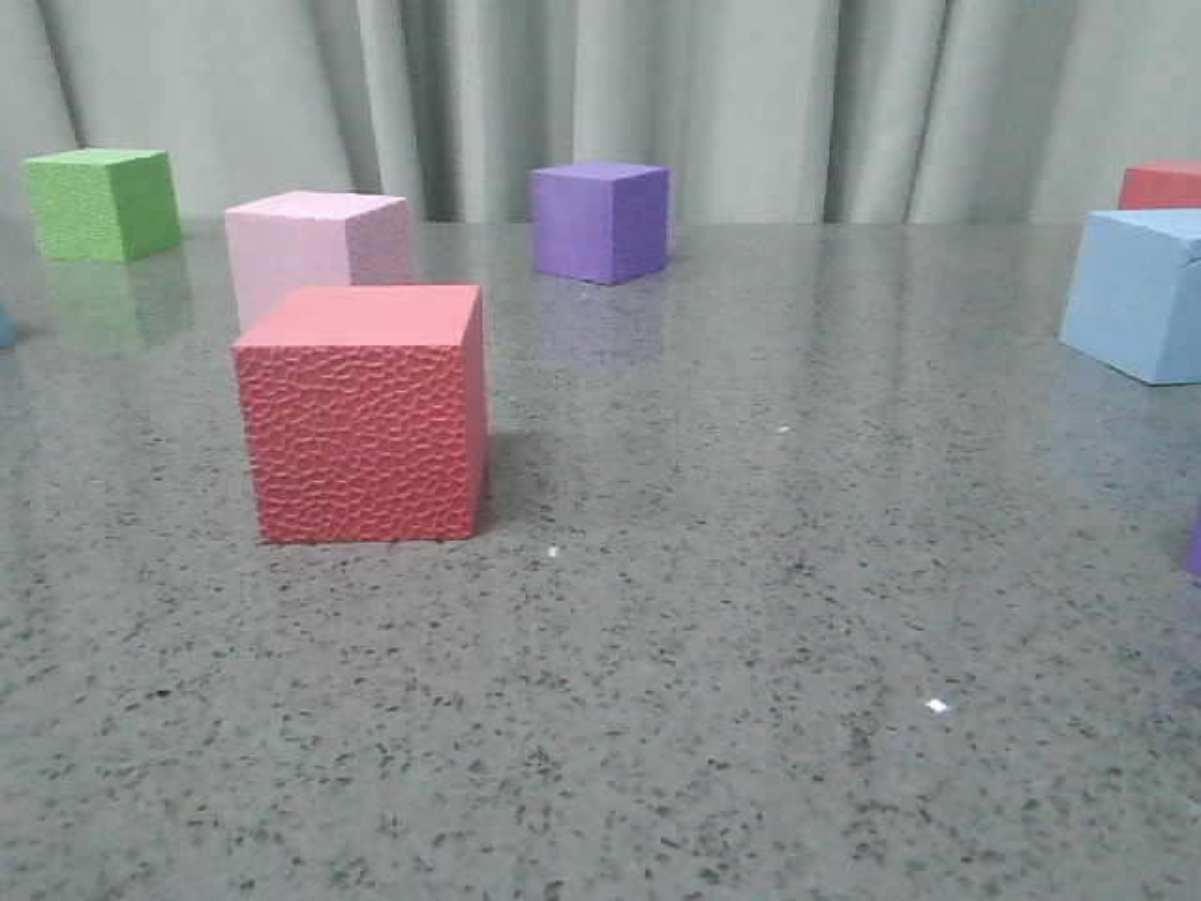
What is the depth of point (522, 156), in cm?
72.7
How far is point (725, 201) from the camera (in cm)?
71.1
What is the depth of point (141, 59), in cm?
68.2
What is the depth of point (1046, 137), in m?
0.732
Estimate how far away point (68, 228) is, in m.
0.569
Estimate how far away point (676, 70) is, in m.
0.736
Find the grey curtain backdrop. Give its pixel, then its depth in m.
(755, 111), 0.676 m
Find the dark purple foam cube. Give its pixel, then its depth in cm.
(607, 224), 51.8 cm
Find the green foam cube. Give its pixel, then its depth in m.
(87, 205), 0.561 m
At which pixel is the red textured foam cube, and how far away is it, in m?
(366, 406), 0.249 m
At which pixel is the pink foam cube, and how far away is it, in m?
(304, 239), 0.409 m
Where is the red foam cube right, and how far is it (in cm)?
(1143, 186), 54.5 cm
